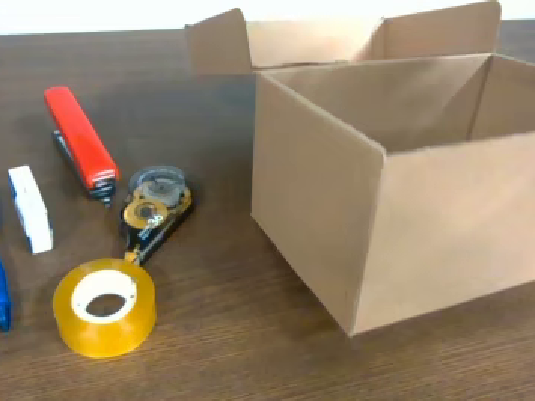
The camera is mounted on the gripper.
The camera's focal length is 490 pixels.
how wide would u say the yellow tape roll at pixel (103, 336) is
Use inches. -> About 2.0in
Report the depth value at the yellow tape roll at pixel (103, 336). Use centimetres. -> About 25.0cm
